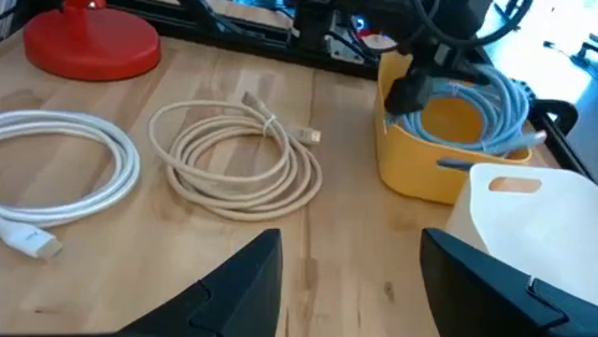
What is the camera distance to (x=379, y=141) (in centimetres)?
43.9

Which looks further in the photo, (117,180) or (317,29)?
(317,29)

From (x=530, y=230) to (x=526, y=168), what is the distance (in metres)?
0.080

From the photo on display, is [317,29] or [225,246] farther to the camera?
[317,29]

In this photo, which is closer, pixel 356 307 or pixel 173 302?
pixel 173 302

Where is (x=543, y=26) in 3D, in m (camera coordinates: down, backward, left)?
(-1.365, -3.787, -2.359)

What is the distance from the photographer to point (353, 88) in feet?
1.921

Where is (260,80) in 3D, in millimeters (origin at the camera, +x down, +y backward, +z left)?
(-118, -552, 51)

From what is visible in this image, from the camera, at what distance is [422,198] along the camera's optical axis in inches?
16.56

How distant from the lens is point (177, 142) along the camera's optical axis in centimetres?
41.9

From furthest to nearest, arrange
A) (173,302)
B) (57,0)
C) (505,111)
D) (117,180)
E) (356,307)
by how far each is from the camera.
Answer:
1. (57,0)
2. (505,111)
3. (117,180)
4. (356,307)
5. (173,302)

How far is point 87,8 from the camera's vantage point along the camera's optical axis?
49.3cm

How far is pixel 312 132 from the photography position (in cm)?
45.8

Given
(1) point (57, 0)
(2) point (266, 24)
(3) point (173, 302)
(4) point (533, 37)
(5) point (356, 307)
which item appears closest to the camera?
(3) point (173, 302)

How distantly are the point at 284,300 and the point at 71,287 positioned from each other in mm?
148

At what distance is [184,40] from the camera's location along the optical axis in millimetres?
598

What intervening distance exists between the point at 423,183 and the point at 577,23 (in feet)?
14.758

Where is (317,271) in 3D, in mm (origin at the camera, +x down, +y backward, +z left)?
(85, -332, -16)

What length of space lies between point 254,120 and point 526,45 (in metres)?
3.985

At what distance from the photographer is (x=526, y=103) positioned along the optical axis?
39.7cm

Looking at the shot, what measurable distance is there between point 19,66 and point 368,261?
17.17 inches

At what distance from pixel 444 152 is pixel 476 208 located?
0.066m

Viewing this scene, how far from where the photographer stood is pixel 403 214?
15.83 inches
